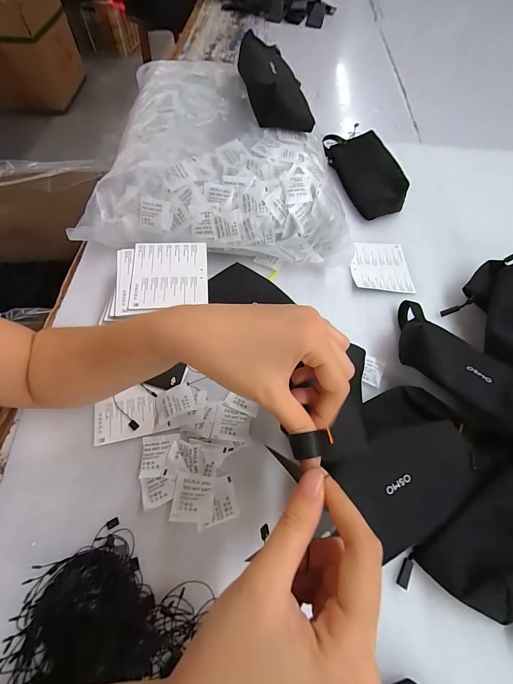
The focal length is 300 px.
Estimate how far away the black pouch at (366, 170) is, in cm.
54.3
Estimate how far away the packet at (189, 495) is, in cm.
29.2
